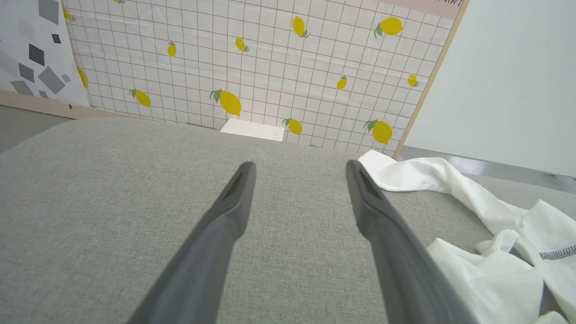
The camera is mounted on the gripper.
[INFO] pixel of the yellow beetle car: no yellow beetle car visible
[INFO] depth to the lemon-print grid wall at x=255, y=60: 76.5 centimetres
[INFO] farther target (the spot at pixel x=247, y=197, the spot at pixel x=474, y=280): the spot at pixel x=474, y=280
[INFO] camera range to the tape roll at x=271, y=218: not found
